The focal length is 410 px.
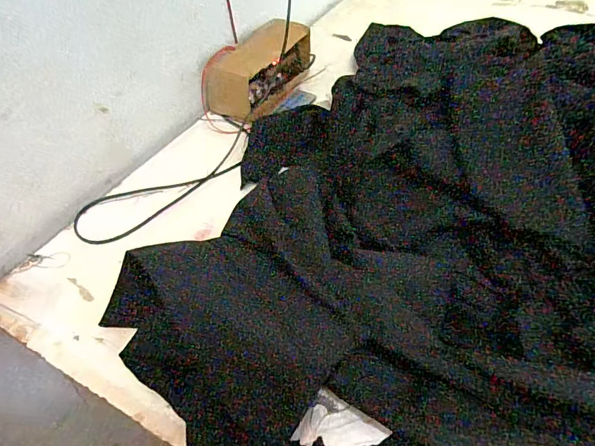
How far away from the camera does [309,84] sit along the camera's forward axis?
64.8 cm

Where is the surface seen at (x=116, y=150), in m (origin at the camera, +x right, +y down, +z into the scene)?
(-0.223, -0.089, 0.506)

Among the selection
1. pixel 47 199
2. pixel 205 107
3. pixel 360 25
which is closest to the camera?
pixel 47 199

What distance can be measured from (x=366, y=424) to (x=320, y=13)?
30.77 inches

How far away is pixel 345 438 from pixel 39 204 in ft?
1.26

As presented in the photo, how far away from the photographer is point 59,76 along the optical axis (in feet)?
1.36

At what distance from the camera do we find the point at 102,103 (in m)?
0.47

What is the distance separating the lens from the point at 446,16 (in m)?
0.83

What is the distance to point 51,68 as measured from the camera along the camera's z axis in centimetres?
40.5

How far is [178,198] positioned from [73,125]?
0.14m

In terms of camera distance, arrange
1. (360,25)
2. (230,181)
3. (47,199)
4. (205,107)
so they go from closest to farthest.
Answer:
(47,199)
(230,181)
(205,107)
(360,25)

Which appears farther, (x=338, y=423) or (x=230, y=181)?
(x=230, y=181)

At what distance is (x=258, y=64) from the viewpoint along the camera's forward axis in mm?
565

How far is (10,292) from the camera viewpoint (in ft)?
1.34

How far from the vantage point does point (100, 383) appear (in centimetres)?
35.7

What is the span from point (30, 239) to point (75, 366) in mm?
158

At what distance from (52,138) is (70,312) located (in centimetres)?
18.0

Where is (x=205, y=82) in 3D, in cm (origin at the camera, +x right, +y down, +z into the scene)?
(-12.6, -19.3, 56.5)

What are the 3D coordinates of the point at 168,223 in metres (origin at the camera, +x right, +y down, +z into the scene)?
(-0.151, 0.001, 0.480)

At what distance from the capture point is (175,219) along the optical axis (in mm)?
484

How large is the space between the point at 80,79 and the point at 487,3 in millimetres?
821

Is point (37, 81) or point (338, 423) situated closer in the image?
point (338, 423)

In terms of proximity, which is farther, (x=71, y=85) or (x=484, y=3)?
(x=484, y=3)
